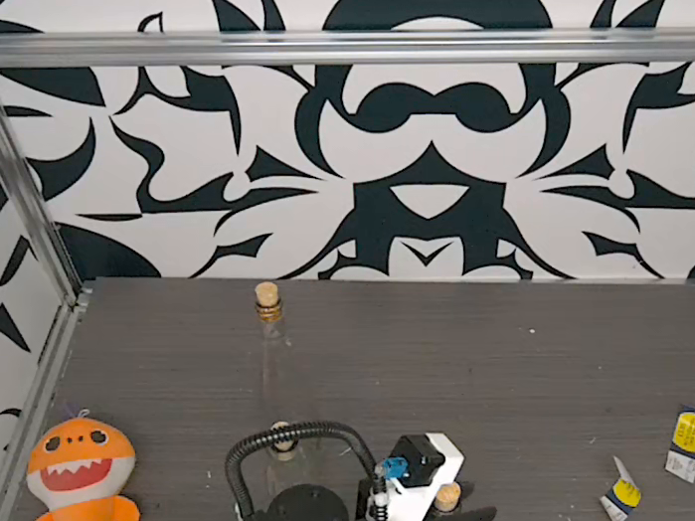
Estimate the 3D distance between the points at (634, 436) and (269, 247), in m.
0.628
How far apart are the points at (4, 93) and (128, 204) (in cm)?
21.7
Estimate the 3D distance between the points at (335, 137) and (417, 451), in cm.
65.0
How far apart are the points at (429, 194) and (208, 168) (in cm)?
32.9
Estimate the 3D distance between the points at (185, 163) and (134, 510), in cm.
50.1
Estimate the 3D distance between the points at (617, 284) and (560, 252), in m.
0.117
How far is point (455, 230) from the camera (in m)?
1.192
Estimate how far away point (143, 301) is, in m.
1.225
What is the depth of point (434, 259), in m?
1.235
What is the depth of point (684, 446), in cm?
104.4
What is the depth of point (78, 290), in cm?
125.3
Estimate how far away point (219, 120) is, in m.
1.045
